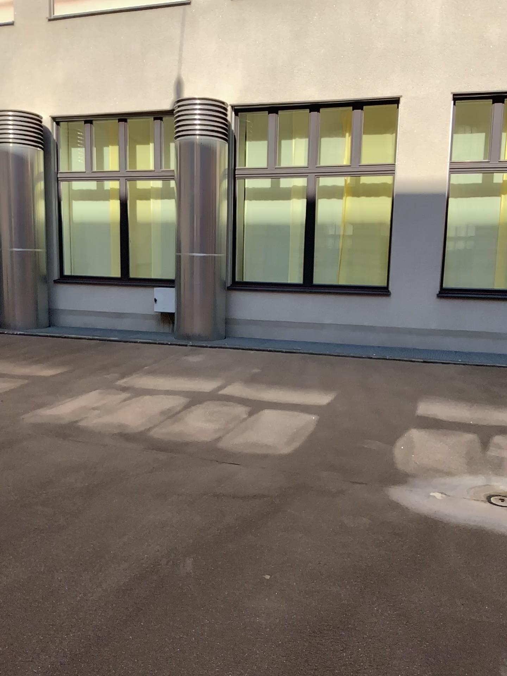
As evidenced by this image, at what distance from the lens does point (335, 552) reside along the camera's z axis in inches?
112

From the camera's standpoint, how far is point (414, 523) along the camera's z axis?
321 cm

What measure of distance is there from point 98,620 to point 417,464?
101 inches

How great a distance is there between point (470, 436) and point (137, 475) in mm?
2649

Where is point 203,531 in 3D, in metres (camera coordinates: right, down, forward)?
(-0.27, 1.03, 2.99)

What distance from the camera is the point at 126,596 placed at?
7.83 ft

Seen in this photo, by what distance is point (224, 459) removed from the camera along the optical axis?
13.3ft

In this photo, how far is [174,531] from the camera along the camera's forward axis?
298 cm

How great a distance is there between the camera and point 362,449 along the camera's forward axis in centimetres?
433

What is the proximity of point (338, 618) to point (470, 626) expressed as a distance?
1.74 feet

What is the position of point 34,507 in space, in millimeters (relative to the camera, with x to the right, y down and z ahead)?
(-1242, 964, 3191)

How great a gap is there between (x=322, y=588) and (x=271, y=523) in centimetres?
66

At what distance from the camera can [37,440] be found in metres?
4.26

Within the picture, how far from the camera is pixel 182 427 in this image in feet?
15.4

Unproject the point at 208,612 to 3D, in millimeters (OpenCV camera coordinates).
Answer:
(-187, 1128, 2307)

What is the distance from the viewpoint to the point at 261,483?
12.0 ft
